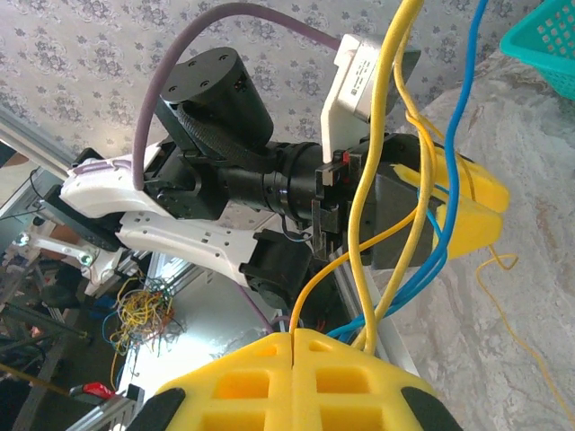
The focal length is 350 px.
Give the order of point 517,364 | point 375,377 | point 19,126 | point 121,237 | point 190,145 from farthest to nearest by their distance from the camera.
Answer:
point 19,126 > point 121,237 > point 517,364 > point 190,145 > point 375,377

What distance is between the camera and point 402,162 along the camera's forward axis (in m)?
0.238

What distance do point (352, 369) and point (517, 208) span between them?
42.4cm

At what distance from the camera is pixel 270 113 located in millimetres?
669

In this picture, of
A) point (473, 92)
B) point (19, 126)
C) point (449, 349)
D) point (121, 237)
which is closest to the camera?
point (449, 349)

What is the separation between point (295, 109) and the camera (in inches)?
26.50

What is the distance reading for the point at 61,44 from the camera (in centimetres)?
55.8

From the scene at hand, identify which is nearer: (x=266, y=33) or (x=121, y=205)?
(x=121, y=205)

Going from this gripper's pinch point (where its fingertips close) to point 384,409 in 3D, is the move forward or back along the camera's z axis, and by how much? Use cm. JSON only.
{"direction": "back", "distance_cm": 3.5}

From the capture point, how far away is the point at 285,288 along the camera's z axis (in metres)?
0.419

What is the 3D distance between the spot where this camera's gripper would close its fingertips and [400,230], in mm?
117

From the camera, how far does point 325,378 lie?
72 mm

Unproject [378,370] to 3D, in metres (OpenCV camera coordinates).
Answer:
(0.018, 0.031, 0.069)

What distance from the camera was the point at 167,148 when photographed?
0.330 m

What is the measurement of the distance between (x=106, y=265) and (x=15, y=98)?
77.9 cm

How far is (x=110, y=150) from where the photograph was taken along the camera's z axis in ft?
2.206

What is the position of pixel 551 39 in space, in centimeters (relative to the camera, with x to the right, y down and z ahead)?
(32.8, -22.1, 43.4)

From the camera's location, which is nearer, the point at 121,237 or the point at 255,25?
the point at 121,237

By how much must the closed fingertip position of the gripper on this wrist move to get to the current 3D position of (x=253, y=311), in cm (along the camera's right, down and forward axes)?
(-6.3, 13.4, 52.9)

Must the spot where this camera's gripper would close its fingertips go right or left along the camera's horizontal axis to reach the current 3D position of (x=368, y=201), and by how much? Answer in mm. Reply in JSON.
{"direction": "right", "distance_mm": 43}

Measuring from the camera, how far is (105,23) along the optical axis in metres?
0.549

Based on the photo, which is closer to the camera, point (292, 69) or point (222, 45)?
point (222, 45)

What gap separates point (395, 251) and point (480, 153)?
37.9 centimetres

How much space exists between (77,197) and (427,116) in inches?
22.17

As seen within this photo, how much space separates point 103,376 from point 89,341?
1.847ft

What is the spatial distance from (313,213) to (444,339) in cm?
26.2

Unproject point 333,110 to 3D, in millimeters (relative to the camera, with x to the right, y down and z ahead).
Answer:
(27, -63, 208)
